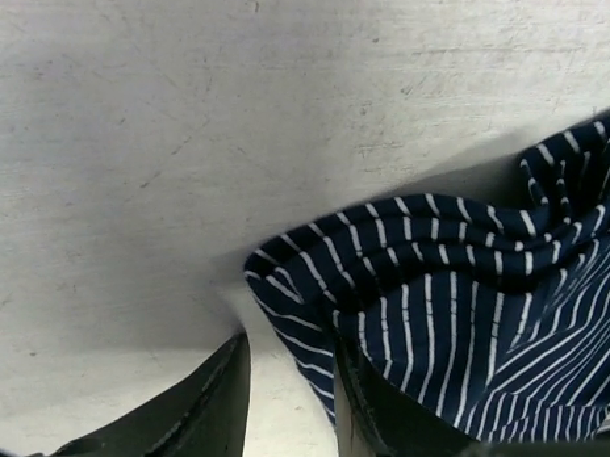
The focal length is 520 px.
Question: How far does the underwear near [510, 319] sit to either side of the jaws in m?
Answer: right: 0.057

